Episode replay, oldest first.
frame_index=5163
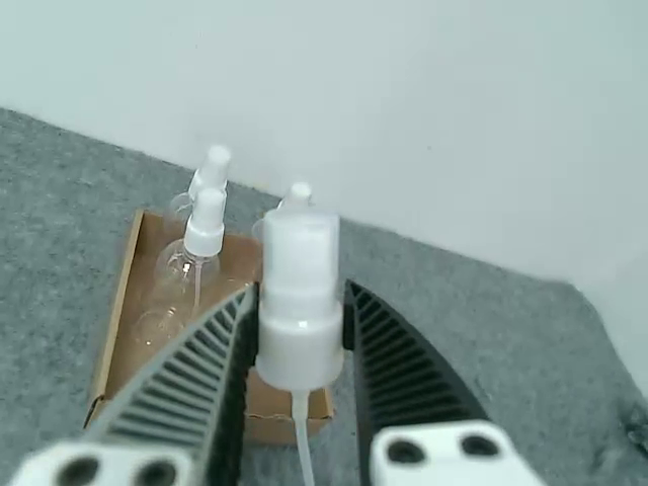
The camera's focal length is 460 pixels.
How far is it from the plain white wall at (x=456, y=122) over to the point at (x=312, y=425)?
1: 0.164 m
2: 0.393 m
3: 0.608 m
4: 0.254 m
2: 0.393 m
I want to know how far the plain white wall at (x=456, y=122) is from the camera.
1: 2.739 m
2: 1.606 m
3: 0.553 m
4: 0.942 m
3: 0.553 m
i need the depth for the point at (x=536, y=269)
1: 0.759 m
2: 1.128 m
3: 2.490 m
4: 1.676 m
1: 0.759 m
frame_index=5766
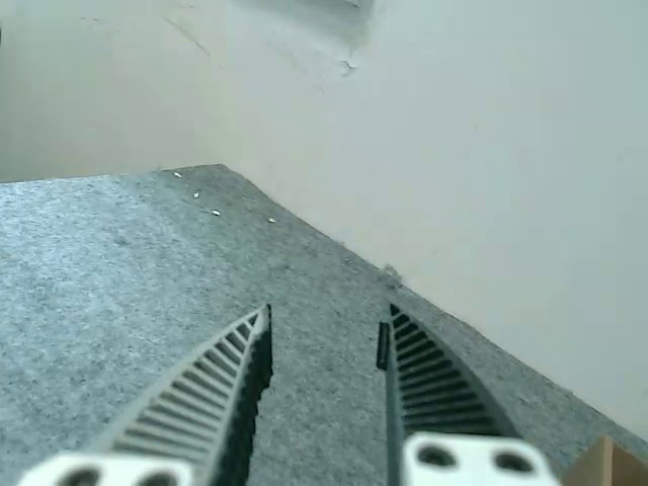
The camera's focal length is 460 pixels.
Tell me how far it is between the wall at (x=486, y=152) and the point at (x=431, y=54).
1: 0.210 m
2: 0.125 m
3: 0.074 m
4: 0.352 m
2: 0.125 m
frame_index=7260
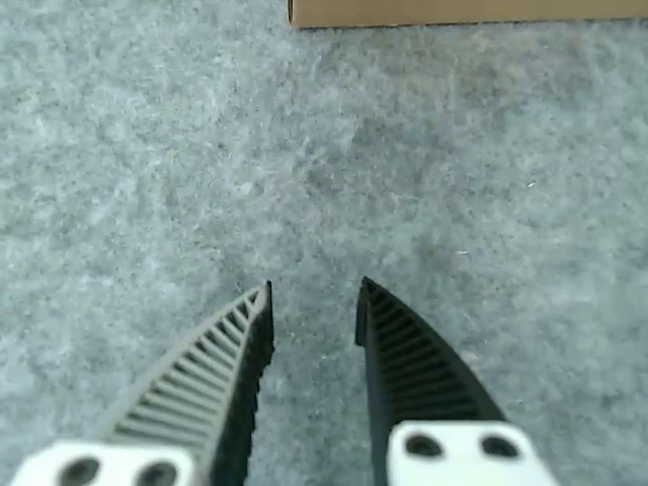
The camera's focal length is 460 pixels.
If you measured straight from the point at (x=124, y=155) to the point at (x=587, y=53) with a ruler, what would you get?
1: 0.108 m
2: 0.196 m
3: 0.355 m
2: 0.196 m
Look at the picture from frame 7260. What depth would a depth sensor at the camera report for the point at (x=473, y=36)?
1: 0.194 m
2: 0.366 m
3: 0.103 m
1: 0.194 m
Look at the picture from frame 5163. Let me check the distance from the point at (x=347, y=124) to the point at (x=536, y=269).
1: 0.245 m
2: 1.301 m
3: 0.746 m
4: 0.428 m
4: 0.428 m
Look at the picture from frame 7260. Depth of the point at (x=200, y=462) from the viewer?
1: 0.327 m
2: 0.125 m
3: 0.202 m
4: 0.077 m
4: 0.077 m
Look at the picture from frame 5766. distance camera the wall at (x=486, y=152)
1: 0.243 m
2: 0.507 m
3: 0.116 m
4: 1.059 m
2: 0.507 m
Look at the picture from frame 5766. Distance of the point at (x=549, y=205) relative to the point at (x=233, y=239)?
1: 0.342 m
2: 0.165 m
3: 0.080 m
1: 0.342 m
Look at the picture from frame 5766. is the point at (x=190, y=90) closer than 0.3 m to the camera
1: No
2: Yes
1: No
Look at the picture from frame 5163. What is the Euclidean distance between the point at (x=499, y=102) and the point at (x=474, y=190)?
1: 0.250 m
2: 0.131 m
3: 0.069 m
2: 0.131 m
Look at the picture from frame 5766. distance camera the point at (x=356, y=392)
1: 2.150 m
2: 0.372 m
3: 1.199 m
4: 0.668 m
2: 0.372 m
